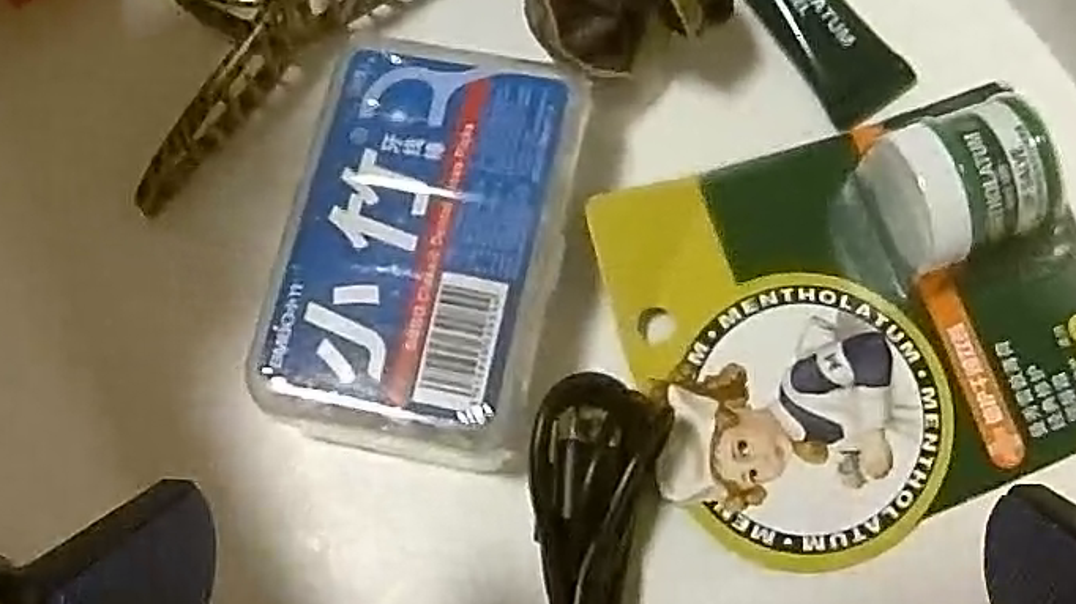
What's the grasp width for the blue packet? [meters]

0.055 metres

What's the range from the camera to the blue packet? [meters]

0.235 metres

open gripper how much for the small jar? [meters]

0.030 metres

